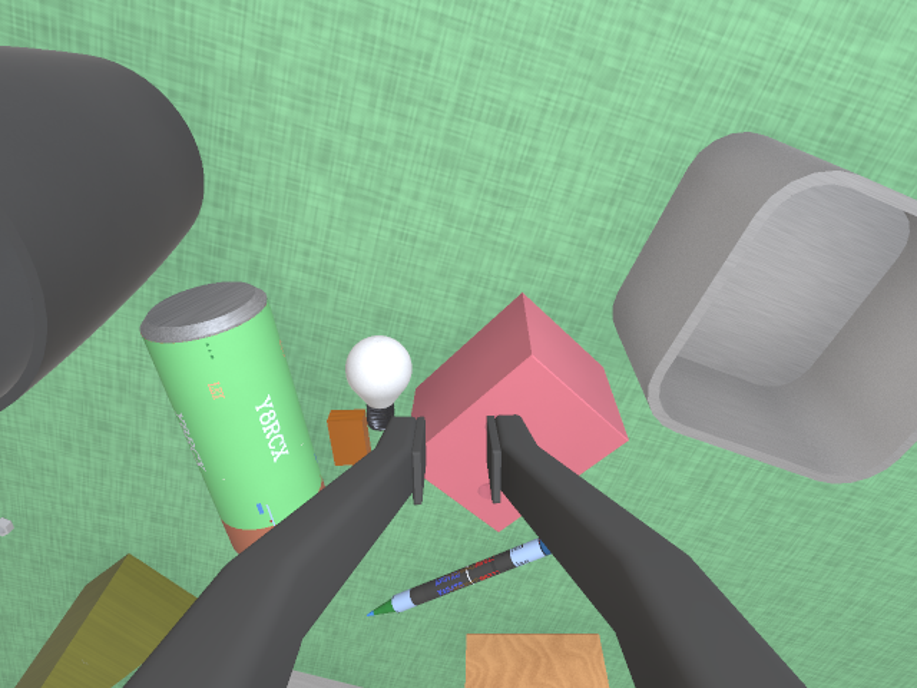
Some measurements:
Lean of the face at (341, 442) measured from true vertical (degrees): 90 degrees
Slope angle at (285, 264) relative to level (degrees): 0 degrees
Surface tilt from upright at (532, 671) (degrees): 0 degrees
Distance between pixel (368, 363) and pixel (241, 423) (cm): 6.0 centimetres
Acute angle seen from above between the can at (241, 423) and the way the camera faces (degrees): 10 degrees
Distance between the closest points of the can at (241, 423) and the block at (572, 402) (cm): 5.3 centimetres
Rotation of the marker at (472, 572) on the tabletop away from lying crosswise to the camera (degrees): 32 degrees
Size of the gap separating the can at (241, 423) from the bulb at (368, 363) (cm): 2.6 centimetres
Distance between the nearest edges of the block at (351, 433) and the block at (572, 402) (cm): 3.0 centimetres
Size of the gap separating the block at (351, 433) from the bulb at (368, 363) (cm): 0.7 centimetres
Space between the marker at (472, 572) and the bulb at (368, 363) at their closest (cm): 11.9 centimetres
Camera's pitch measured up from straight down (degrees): 29 degrees
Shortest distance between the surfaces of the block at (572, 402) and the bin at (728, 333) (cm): 1.7 centimetres
